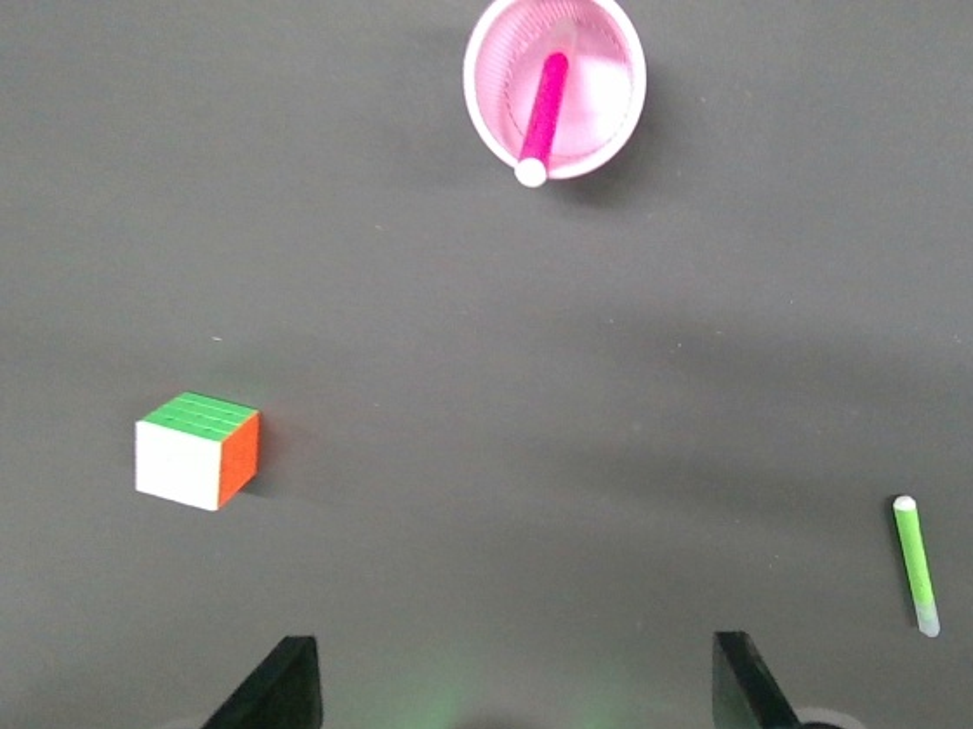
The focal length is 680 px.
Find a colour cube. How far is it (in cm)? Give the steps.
Position in the image: (197, 452)
Edges: (182, 504), (209, 398)
Apparent size = sqrt((209 - 182)^2 + (504 - 398)^2) = 109 px
Real size: about 8.2 cm
Distance = focal length * real size / apparent size = 680 * 8.2 / 109 = 51.2 cm
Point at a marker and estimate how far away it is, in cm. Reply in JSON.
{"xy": [542, 108], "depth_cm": 33.5}
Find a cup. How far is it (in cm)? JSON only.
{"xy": [600, 52], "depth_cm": 39.8}
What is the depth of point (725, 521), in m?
0.531
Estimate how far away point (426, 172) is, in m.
0.444
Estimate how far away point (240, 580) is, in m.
0.595
